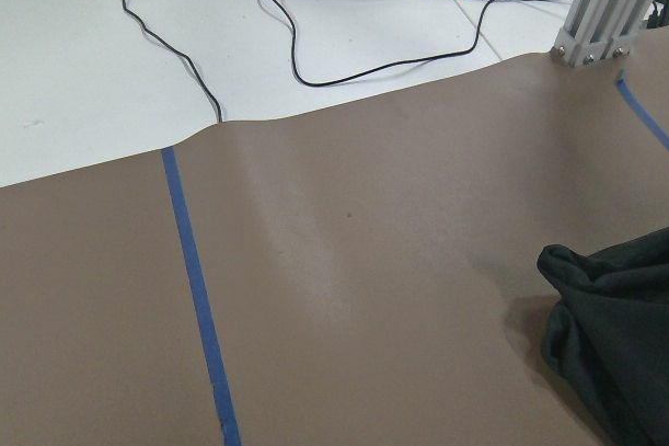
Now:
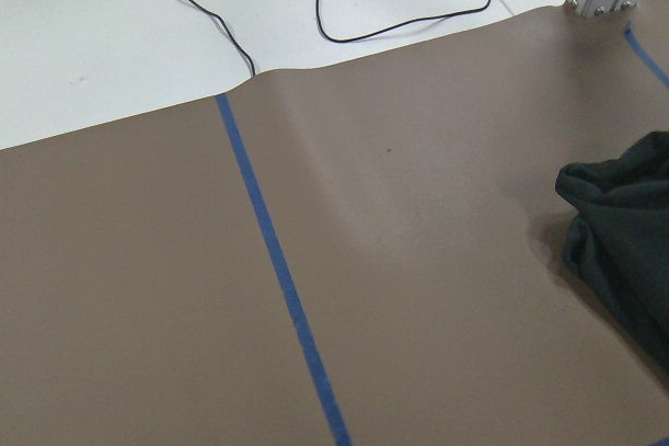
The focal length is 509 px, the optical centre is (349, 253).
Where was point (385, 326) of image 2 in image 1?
[330, 431]
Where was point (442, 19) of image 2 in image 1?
[425, 62]
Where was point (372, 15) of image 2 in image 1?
[351, 58]
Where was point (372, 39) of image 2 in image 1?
[349, 84]
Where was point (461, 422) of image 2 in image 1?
out of view
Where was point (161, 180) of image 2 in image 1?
[89, 246]
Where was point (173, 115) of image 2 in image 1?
[112, 171]
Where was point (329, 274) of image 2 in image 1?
[268, 364]
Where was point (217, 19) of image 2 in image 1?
[186, 59]
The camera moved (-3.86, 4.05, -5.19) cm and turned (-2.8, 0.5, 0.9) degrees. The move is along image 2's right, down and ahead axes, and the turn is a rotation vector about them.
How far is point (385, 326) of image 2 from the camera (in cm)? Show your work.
In image 1: (330, 431)
Lens distortion: small
Without the rotation = (330, 431) rotated by (2.8, -0.5, -0.9) degrees = (328, 404)
Shift in y = 404 - 326 = 78 px
Pixels from centre = 404 - 253 = 151 px
Depth = (focal length * move down - pixels from centre * move ahead) / shift = (509 * 4.05 - 151 * (-5.19)) / 78 = (2061.45 - (-783.69)) / 78 = 2845.14 / 78 = 36.5 cm
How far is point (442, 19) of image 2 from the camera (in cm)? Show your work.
In image 1: (425, 62)
Lens distortion: small
Without the rotation = (425, 62) rotated by (2.8, -0.5, -0.9) degrees = (419, 32)
Shift in x = 419 - 442 = -23 px
Pixels from centre = 419 - 349 = 70 px
Depth = (focal length * move right - pixels from centre * move ahead) / shift = (509 * (-3.86) - 70 * (-5.19)) / (-23) = (-1964.74 - (-363.3)) / (-23) = -1601.44 / (-23) = 69.6 cm
